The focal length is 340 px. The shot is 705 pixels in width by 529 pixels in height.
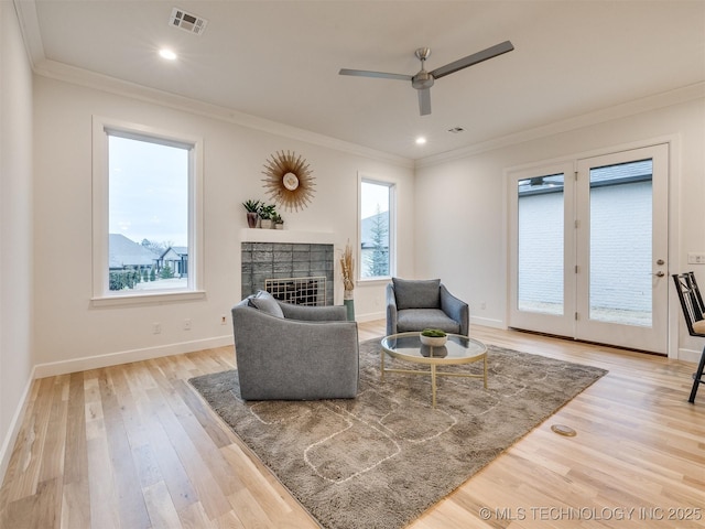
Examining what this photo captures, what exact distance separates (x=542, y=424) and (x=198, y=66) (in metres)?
3.90

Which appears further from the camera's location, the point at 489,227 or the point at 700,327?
the point at 489,227

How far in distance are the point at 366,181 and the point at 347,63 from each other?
263 centimetres

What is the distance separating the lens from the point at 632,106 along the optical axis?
369 centimetres

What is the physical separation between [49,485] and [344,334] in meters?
1.69

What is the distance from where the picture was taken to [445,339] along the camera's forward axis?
8.77 feet

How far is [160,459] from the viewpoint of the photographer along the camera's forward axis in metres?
1.79

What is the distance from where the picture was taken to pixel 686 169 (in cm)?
341

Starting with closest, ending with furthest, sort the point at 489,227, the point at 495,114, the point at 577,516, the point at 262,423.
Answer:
1. the point at 577,516
2. the point at 262,423
3. the point at 495,114
4. the point at 489,227

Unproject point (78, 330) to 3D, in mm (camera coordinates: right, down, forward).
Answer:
(-2519, 603, 3104)

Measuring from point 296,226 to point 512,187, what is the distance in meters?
3.07

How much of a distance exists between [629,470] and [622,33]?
295 cm

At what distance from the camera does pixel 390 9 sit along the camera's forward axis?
7.47 ft

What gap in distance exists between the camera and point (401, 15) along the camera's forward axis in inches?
92.1

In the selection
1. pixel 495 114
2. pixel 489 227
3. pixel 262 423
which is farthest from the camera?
pixel 489 227

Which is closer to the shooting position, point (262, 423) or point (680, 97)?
point (262, 423)

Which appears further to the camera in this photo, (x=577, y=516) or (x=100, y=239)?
(x=100, y=239)

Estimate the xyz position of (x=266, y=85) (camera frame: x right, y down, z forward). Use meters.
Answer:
(-0.85, -1.77, 3.33)

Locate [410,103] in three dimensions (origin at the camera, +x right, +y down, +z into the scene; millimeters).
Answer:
(632, -1764, 3688)

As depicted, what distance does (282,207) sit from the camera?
4445mm

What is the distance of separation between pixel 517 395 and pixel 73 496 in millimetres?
2728

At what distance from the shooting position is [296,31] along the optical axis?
8.27 ft

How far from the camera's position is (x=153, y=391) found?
8.72 feet
